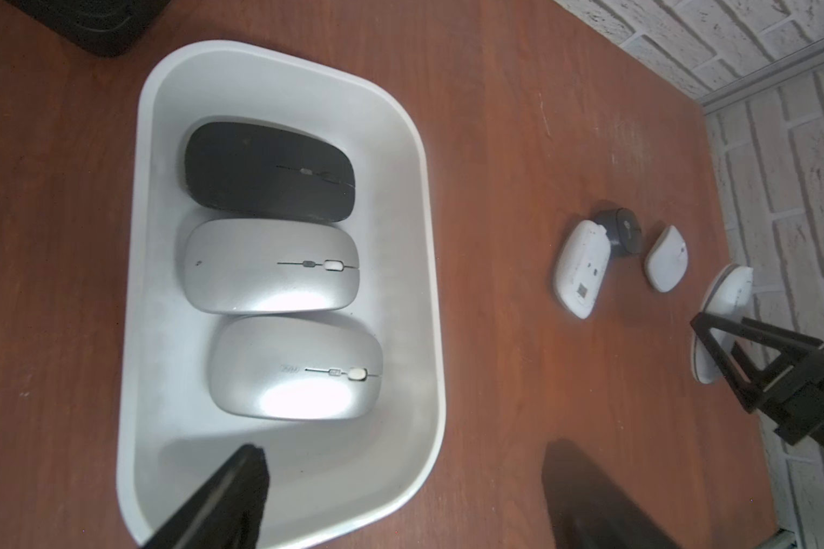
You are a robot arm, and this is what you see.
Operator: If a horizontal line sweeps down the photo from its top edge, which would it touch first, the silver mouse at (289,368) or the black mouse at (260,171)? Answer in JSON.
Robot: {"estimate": "the black mouse"}
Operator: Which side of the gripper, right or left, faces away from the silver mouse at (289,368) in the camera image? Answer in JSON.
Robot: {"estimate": "right"}
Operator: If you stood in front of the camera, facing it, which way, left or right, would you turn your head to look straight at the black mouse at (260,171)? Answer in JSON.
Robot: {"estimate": "right"}
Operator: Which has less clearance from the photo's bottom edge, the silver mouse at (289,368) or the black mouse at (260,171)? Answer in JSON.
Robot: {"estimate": "the silver mouse"}
